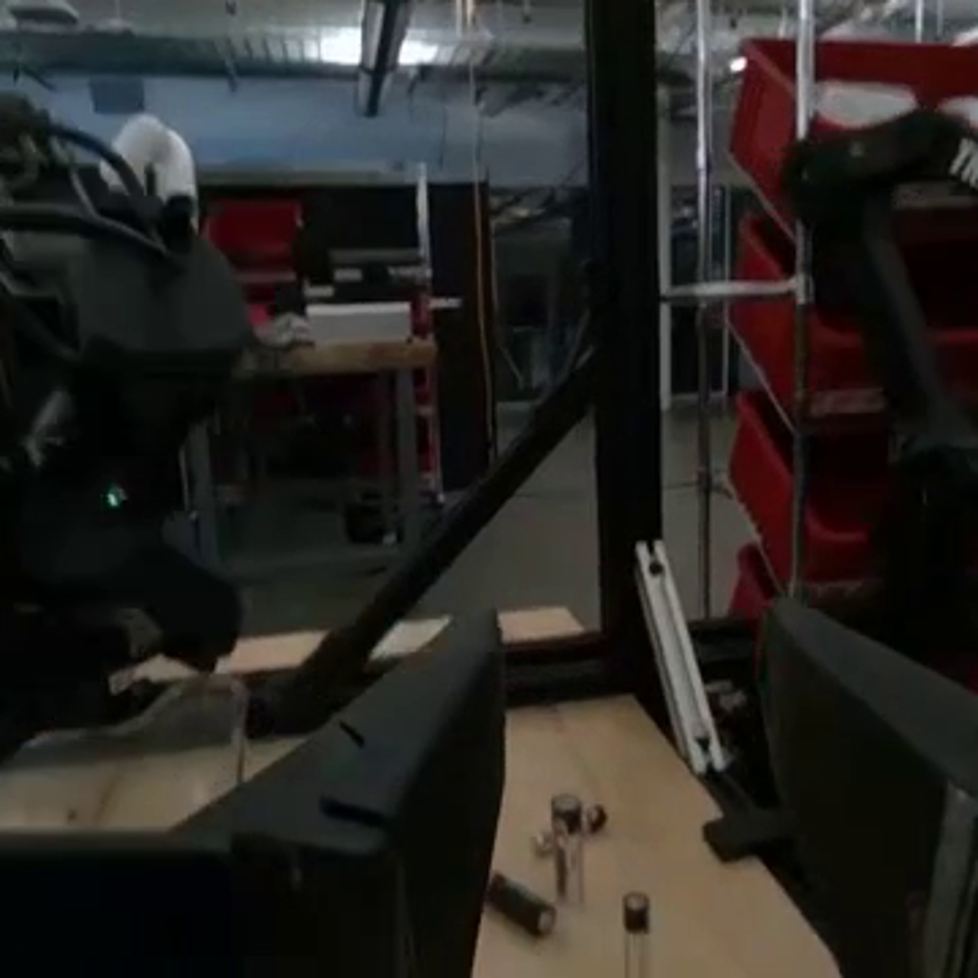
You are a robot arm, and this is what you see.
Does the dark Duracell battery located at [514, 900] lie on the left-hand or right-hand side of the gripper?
It's left for the dark Duracell battery located at [514, 900].
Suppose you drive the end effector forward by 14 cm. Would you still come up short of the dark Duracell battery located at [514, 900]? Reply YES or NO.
YES
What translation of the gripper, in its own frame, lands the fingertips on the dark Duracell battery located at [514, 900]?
In the end effector's own frame, reaching the dark Duracell battery located at [514, 900] takes a move of 2.3 cm left, 24.9 cm down and 21.1 cm forward.
